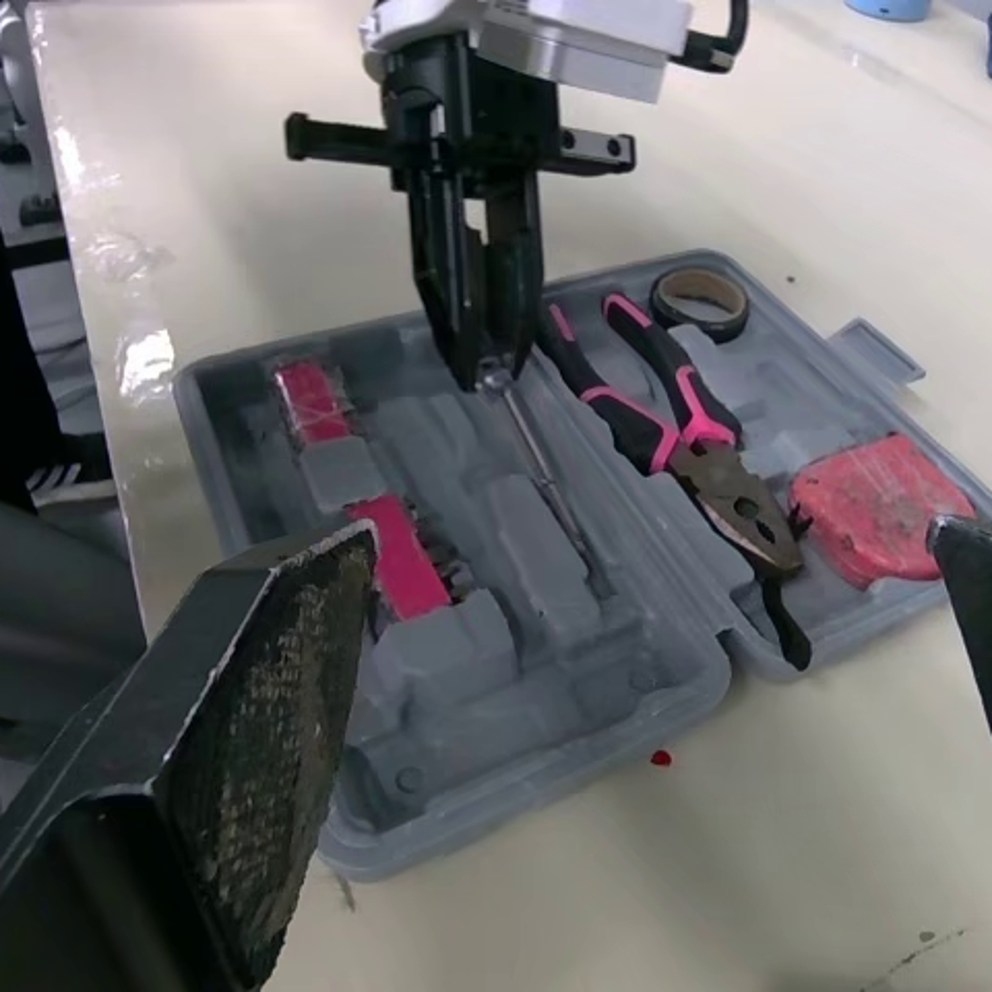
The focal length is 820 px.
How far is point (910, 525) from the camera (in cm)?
27.1
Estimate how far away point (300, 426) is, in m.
0.28
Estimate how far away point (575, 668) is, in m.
0.24
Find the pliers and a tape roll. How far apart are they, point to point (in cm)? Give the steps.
Pliers: at (697, 449), depth ≈ 29.5 cm
Tape roll: at (680, 288), depth ≈ 36.0 cm
Gap across the image ≈ 7.5 cm
Depth gap = 36.0 − 29.5 = 6.5 cm
Straight-line distance = √(gap across the image² + depth gap²) = √(7.5² + 6.5²) = 9.9 cm
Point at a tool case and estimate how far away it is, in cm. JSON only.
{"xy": [501, 697], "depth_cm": 23.0}
